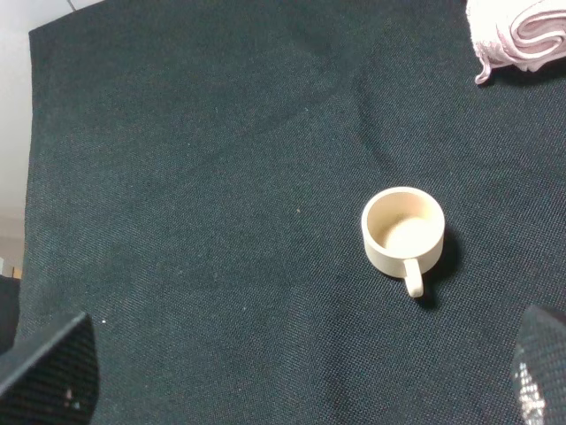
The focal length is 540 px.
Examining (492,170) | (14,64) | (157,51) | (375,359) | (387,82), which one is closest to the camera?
(375,359)

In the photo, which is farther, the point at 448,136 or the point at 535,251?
the point at 448,136

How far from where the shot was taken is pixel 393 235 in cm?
39.5

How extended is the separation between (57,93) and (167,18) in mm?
140

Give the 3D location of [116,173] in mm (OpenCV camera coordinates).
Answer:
(-148, -32, 481)

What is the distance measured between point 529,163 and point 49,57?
490 millimetres

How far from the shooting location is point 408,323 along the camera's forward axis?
0.363 metres

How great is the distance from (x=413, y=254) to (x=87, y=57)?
1.361 feet

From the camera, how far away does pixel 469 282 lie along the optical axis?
0.370m

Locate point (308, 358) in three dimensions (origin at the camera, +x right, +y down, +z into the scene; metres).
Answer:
(0.017, 0.099, 0.362)

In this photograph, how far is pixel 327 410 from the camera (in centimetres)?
34.2

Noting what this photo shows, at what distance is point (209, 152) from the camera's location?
475 millimetres

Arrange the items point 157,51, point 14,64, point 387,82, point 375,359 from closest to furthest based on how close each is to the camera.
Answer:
point 375,359
point 387,82
point 157,51
point 14,64

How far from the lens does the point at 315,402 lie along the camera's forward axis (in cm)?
34.6

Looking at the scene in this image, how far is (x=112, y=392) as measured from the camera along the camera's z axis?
1.227ft

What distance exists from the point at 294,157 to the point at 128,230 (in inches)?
5.92

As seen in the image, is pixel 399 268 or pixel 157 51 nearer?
pixel 399 268

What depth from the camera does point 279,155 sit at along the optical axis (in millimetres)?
459

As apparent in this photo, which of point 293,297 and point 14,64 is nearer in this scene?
point 293,297

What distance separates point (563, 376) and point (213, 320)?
1.035ft

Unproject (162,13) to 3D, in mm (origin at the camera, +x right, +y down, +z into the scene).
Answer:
(-131, -214, 591)

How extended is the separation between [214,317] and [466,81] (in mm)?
288

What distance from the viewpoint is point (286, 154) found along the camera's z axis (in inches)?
18.02
